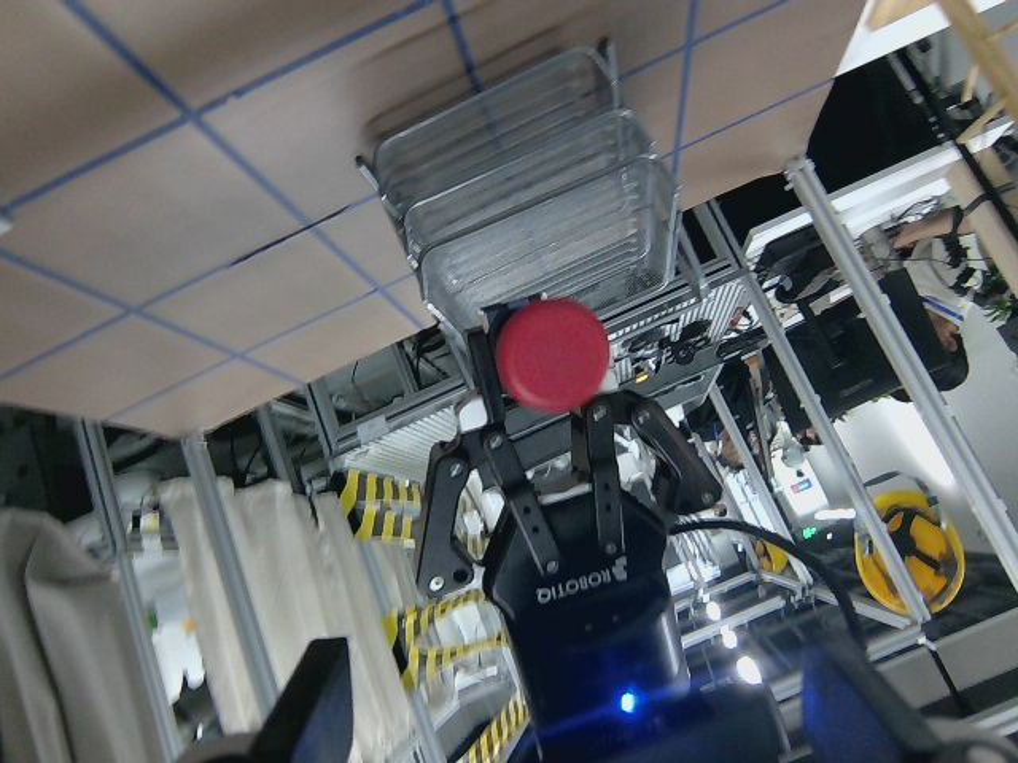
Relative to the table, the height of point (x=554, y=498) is 43.2 cm.
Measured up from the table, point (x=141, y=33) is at 0.0 cm.
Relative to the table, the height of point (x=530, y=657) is 49.1 cm.
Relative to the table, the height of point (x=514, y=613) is 47.2 cm.
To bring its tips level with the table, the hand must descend 47.7 cm.
